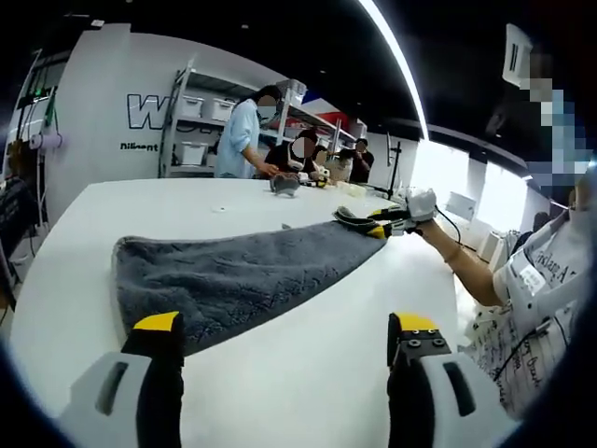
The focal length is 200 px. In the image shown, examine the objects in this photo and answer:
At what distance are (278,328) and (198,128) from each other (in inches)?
111.43

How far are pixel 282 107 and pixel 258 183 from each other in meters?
2.051

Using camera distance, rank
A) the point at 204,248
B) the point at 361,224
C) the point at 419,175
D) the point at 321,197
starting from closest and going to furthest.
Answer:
the point at 204,248 < the point at 361,224 < the point at 321,197 < the point at 419,175

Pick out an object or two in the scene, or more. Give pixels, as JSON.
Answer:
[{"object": "white desk", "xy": [84, 280]}]

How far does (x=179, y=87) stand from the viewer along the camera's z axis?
165.9 centimetres

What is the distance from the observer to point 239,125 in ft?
3.921

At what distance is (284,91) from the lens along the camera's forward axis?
252.9 cm

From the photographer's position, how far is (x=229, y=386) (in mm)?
110

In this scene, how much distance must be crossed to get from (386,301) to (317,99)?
4.677 meters

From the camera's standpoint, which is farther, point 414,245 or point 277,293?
point 414,245

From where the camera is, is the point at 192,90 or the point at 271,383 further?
the point at 192,90

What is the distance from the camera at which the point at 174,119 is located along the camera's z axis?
4.921ft

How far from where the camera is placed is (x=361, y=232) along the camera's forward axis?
1.614ft

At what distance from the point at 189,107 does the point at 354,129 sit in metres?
4.333

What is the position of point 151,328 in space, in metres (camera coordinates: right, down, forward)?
(-0.073, 0.053, 0.072)

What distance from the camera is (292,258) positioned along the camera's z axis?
30.8 cm

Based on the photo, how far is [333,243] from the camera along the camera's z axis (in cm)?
38.9

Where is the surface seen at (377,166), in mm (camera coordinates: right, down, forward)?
(2469, -1727, 5153)
